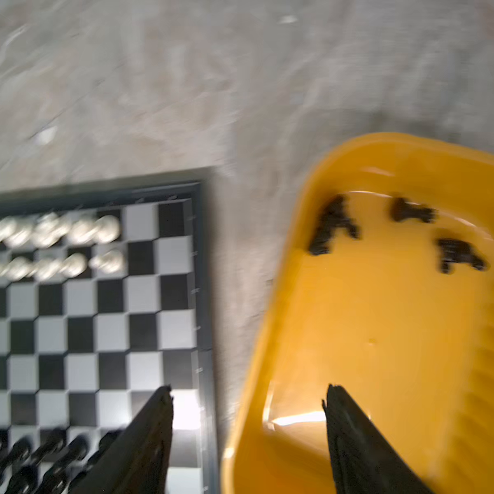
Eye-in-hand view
right or left: which way should the yellow tray located at (460, 355) be moved, in this photo, to come into line with the gripper? Left
To line up with the board located at (60, 352), should the gripper head left or head right? Left
Does a forward translation of 0.2 m carry the gripper's fingertips past the point level with the board located at (60, 352)? Yes
